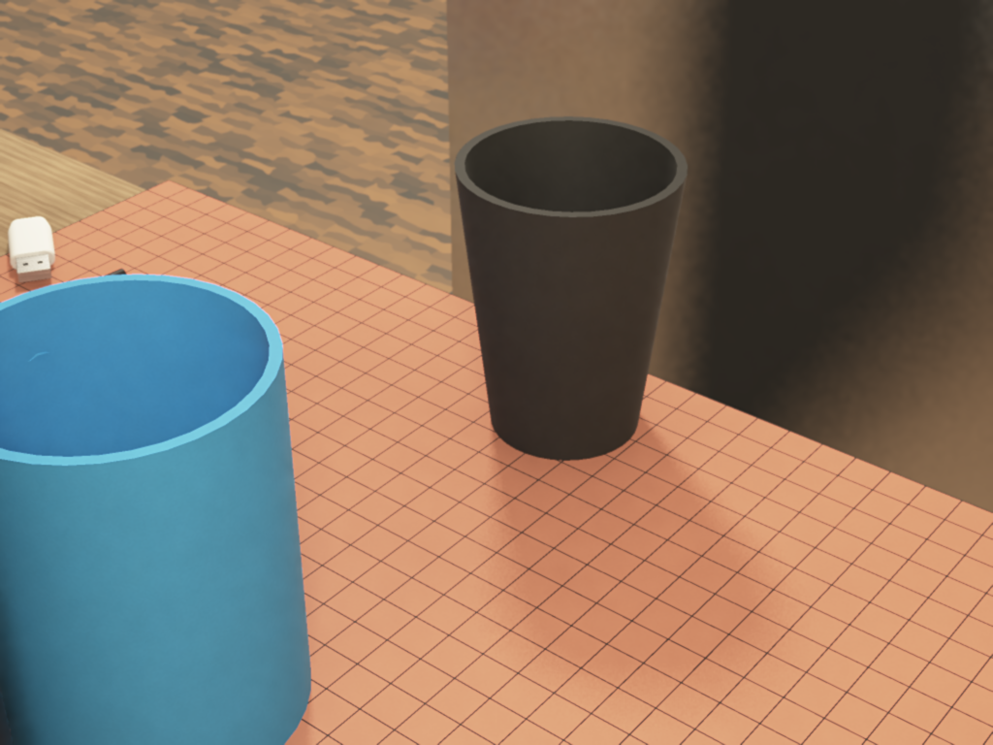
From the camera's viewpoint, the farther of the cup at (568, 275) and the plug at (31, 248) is the plug.
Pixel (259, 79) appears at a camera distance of two thousand seven hundred thirteen millimetres.
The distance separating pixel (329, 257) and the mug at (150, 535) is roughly two hundred eighty-three millimetres.
